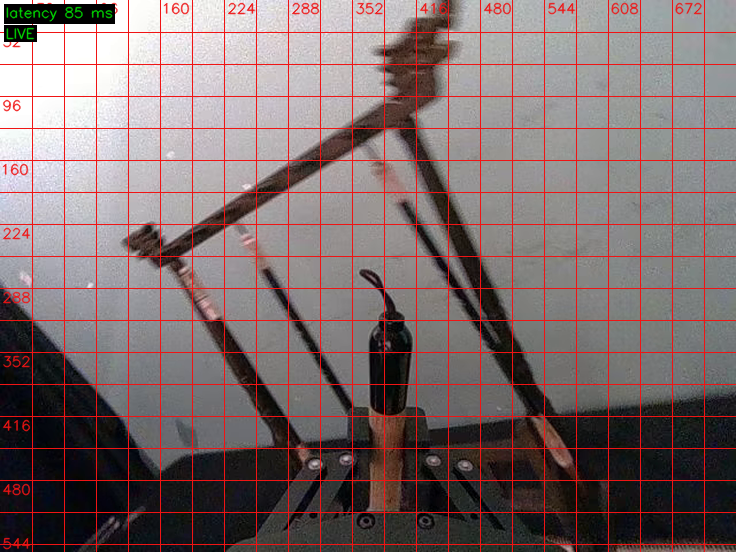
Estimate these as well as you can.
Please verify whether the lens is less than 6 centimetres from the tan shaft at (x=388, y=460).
no
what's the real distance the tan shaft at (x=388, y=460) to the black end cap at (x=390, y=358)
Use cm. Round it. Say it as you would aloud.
four centimetres
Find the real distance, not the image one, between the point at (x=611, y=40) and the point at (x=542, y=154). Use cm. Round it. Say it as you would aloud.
nine centimetres
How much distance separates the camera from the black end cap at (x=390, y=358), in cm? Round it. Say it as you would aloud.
thirteen centimetres
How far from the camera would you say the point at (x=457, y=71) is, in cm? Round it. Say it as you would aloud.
thirty-seven centimetres
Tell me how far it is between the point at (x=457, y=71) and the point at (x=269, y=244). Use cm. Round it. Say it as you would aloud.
twenty-nine centimetres
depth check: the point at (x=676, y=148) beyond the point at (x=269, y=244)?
no
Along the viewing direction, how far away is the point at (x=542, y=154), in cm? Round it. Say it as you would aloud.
thirty-seven centimetres
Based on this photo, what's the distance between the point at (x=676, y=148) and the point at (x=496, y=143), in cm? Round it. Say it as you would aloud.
thirteen centimetres
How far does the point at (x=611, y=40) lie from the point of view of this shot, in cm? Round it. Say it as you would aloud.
thirty-one centimetres
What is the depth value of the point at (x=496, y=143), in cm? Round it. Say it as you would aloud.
thirty-eight centimetres
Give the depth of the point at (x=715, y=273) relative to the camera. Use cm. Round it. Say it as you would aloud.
thirty-five centimetres
